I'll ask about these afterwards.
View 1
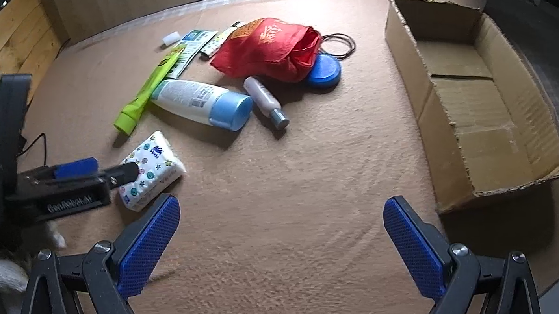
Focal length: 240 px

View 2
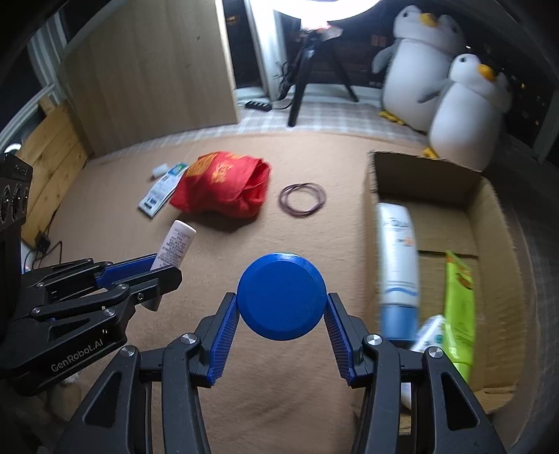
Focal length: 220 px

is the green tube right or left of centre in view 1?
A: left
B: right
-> A
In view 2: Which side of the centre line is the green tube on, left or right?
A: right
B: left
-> A
